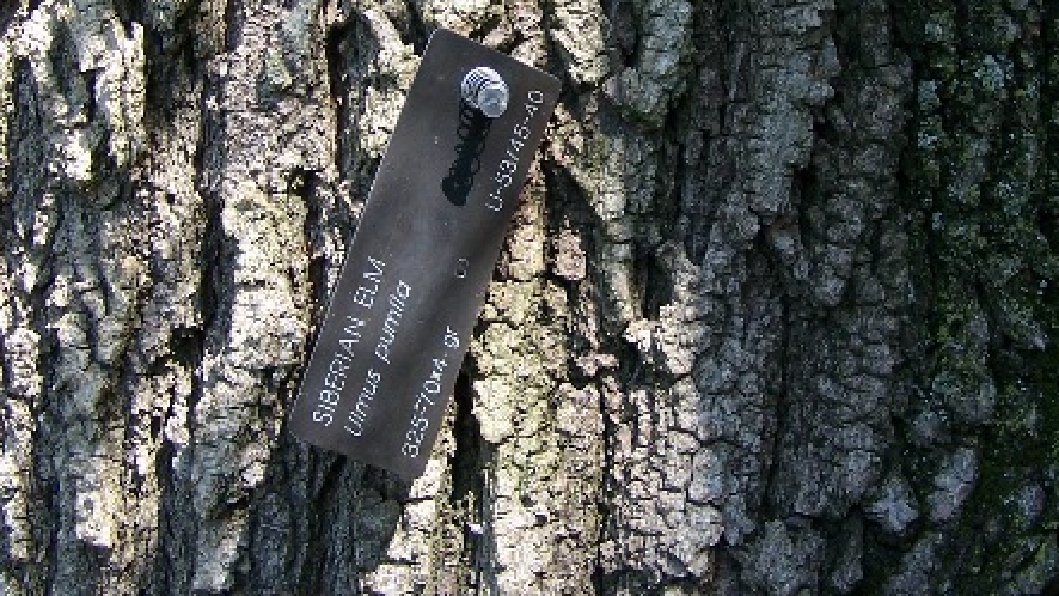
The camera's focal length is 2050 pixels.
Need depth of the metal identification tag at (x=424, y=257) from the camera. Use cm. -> 48.2 centimeters
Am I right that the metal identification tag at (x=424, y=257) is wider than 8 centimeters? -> No
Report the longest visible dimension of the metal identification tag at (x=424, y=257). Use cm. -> 10.0 centimeters
